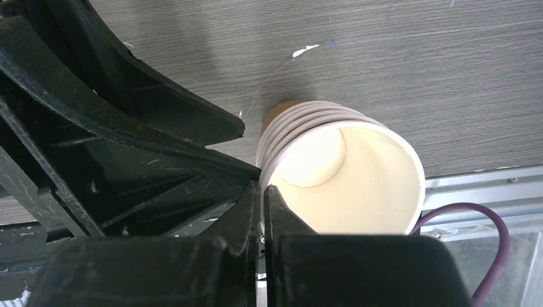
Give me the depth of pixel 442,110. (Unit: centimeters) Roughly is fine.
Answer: roughly 29 centimeters
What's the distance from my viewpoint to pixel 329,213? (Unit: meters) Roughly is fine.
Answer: roughly 0.19 meters
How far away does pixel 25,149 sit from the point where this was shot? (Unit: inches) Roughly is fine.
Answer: roughly 4 inches
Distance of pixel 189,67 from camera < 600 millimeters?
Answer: yep
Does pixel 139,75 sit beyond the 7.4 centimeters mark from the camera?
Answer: yep
